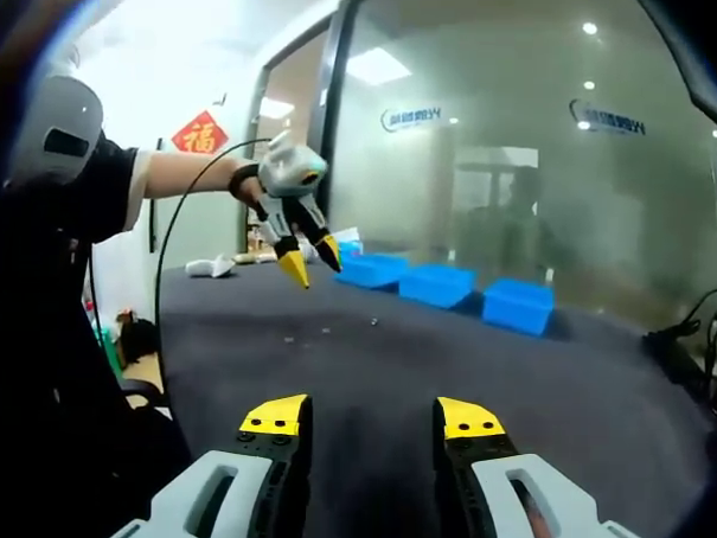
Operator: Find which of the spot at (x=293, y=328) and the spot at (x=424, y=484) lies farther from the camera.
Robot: spot at (x=293, y=328)
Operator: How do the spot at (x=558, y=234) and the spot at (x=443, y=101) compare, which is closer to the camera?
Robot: spot at (x=558, y=234)
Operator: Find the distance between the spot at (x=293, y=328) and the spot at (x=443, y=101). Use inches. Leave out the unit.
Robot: 30.8
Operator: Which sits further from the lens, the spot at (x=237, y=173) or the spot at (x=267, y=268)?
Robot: spot at (x=267, y=268)
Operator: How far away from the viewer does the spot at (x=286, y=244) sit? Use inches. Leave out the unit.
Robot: 11.6
